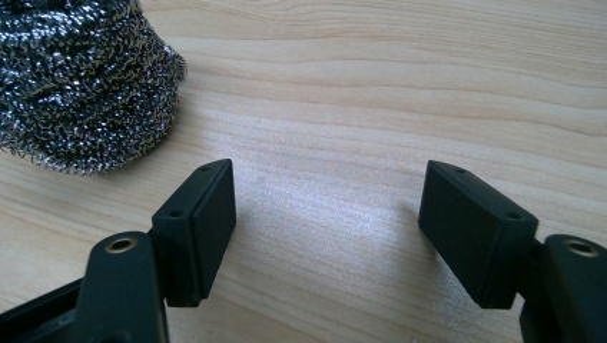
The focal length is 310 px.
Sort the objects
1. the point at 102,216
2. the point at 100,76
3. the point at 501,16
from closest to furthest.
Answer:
the point at 100,76 → the point at 102,216 → the point at 501,16

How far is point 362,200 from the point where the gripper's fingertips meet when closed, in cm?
1.3

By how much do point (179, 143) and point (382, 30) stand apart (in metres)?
0.11

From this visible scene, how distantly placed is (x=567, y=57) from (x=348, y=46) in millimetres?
106

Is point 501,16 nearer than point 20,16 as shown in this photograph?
No

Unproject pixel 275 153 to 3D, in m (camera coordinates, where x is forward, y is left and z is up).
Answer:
(0.122, 0.011, 0.007)

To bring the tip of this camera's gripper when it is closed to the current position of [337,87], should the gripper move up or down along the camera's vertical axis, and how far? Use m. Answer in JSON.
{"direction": "up", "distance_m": 0.044}

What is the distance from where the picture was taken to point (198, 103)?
0.437 ft

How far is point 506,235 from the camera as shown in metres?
0.06

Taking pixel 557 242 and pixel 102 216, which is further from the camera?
pixel 102 216

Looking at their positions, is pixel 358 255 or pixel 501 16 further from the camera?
pixel 501 16

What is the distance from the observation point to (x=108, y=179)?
11.6 centimetres

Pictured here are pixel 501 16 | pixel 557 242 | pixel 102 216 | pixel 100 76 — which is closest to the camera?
pixel 557 242

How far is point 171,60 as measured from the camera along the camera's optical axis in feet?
0.36

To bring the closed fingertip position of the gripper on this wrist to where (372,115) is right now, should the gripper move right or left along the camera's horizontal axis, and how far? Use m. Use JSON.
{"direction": "right", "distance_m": 0.021}

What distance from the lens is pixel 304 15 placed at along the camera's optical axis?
162mm

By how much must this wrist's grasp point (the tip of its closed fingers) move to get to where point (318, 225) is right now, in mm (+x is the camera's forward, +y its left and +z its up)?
(-4, 3, -12)

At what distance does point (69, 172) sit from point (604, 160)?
0.20 metres

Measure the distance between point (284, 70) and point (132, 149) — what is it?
72 mm

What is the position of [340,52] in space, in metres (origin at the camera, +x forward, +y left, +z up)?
(0.149, -0.018, 0.057)

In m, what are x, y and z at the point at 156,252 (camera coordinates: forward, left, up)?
(0.065, 0.031, -0.017)

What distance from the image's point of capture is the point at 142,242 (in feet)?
0.20

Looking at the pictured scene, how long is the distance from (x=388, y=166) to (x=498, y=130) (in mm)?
51

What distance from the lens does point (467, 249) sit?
0.242 ft

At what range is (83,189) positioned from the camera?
0.373 feet

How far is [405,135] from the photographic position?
12.7 cm

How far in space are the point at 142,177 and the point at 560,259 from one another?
4.88 inches
